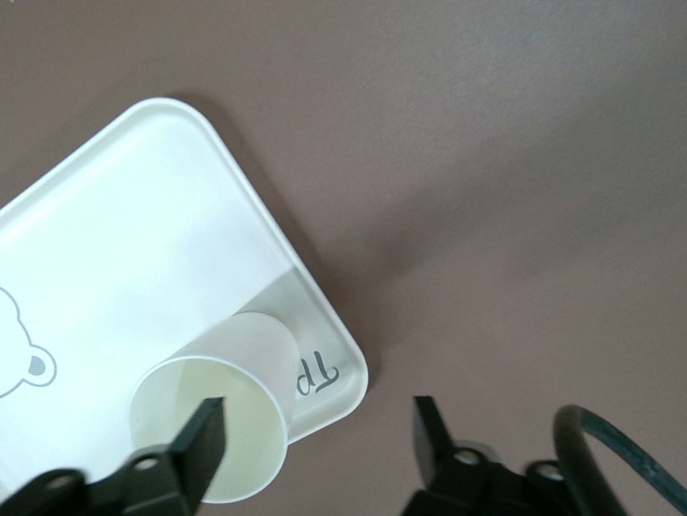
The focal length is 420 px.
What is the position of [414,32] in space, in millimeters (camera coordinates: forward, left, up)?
(220, -37, 121)

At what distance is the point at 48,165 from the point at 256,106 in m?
0.14

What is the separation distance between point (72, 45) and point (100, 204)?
9.0 centimetres

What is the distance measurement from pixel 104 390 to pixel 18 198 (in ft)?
0.44

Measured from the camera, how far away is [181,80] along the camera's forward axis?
0.23m

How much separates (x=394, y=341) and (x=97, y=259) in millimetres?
193

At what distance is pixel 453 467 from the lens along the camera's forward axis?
0.11 m

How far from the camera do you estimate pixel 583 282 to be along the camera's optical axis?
24.4cm

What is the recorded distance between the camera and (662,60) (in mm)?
214

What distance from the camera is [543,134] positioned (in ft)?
0.74

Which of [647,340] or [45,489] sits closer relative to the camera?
[45,489]

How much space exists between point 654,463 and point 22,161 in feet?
1.26

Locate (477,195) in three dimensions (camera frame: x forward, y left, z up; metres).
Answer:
(0.237, -0.075, 0.037)

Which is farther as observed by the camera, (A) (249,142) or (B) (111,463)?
(B) (111,463)

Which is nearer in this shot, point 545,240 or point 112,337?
point 545,240

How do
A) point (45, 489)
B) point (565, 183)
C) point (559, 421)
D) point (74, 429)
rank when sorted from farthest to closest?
point (74, 429), point (565, 183), point (559, 421), point (45, 489)

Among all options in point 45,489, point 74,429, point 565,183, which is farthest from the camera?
point 74,429

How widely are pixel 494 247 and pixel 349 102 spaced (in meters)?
0.12

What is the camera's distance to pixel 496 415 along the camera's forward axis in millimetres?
269

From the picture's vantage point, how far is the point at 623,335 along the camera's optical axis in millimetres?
250

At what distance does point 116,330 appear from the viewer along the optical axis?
269 mm

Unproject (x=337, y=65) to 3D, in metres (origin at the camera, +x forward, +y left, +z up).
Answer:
(0.227, 0.005, 0.107)

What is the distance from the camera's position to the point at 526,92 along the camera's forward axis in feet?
0.73
